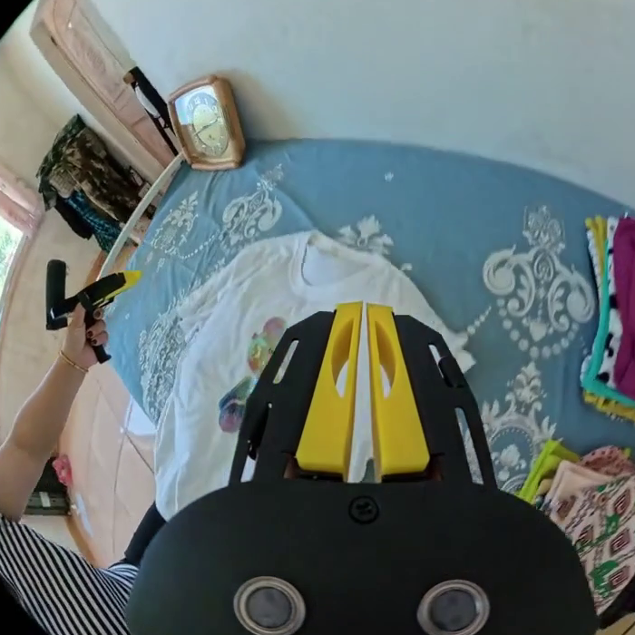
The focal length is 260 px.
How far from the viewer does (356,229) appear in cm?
56.5

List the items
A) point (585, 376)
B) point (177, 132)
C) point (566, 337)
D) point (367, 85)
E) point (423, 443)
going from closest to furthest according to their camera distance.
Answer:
point (423, 443)
point (585, 376)
point (566, 337)
point (367, 85)
point (177, 132)

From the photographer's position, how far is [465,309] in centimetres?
41.9

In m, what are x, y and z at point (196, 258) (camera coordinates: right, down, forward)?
(-0.390, -0.185, 0.767)

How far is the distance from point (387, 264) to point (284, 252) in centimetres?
26.0

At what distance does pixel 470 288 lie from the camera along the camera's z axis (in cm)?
42.8

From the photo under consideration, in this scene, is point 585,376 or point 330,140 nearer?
point 585,376

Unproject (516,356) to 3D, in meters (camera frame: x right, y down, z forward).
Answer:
(0.344, 0.071, 0.355)

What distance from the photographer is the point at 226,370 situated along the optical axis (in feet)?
1.900

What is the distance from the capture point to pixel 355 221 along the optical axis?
575 mm

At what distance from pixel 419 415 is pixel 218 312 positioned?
0.648m

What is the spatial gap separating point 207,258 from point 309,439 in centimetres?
78.6

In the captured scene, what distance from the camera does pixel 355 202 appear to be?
1.950 ft

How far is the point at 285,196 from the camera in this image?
0.697 m

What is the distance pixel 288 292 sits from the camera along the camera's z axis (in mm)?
580

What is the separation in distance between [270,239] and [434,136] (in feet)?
1.722

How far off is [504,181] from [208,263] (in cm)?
83.9

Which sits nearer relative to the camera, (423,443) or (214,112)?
(423,443)

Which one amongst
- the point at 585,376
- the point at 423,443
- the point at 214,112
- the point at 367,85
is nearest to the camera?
the point at 423,443

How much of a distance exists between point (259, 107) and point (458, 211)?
2.484 ft

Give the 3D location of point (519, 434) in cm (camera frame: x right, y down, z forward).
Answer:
(32.7, 19.9, 31.1)

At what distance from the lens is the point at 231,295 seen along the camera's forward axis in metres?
0.645

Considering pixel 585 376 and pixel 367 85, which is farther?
pixel 367 85
